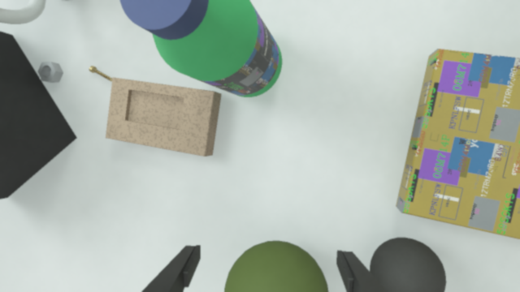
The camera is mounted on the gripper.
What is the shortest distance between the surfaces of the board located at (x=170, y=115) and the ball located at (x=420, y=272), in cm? 13.1
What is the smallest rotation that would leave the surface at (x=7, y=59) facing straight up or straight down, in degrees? 90
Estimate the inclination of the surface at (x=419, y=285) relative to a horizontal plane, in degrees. 10
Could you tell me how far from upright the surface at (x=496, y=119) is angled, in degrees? 90
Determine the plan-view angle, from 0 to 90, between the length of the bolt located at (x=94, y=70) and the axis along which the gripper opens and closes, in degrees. 27
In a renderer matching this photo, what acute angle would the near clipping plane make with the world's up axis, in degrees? 77
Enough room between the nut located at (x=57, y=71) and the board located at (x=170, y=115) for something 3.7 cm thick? yep
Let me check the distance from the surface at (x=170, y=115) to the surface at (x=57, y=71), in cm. 11.4
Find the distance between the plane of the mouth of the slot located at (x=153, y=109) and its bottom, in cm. 0.4
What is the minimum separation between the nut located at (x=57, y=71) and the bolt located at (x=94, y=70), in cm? 2.9
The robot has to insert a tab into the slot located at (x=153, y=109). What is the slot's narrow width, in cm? 2.4
